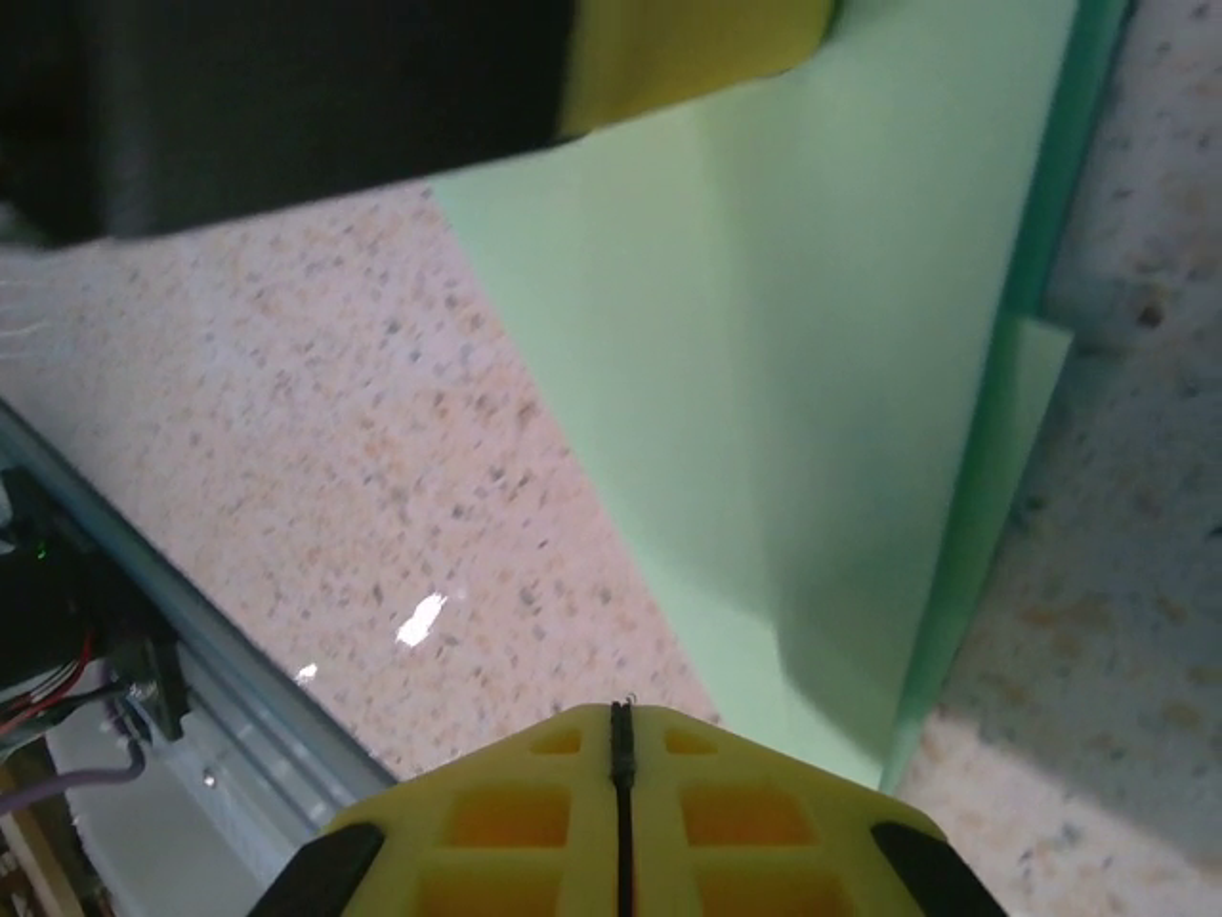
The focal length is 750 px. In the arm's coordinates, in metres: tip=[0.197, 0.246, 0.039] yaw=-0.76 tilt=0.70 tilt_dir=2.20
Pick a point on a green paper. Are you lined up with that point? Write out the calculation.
Green paper: at (745, 285)
Where the gripper would land, going straight down: (750, 639)
Gap right in the image ≈ -0.003 m
Gap up in the image ≈ 0.052 m
Image right, in the arm's axes = (cos(yaw), sin(yaw)) = (cos(-0.76), sin(-0.76)) = (0.725, -0.689)
Image up, in the arm's axes = (-sin(yaw), cos(yaw)) = (0.689, 0.725)
Move = gap right · image right + gap up · image up = -0.003 · (0.725, -0.689) + 0.052 · (0.689, 0.725) = (0.034, 0.040) m
Goal = tip + move = (0.197, 0.246) + (0.034, 0.040) = (0.231, 0.286) m
Length of the move = √(0.034² + 0.040²) = 0.052 m
Lined up (within 0.02 m)? 0.052 ≥ 0.02, so no
